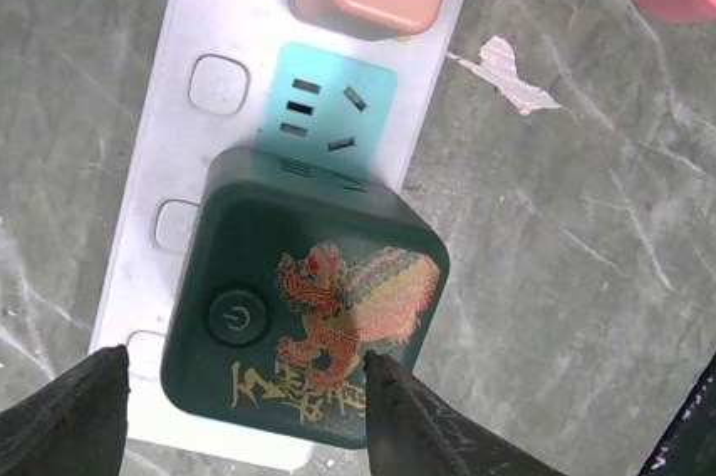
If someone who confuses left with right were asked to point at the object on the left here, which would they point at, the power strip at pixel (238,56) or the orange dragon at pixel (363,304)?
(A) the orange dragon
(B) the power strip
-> (A)
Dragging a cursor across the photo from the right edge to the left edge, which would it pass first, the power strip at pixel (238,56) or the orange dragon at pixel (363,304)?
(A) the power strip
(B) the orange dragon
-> (B)
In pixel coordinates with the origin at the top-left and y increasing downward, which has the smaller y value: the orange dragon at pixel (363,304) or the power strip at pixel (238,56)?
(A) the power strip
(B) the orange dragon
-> (A)
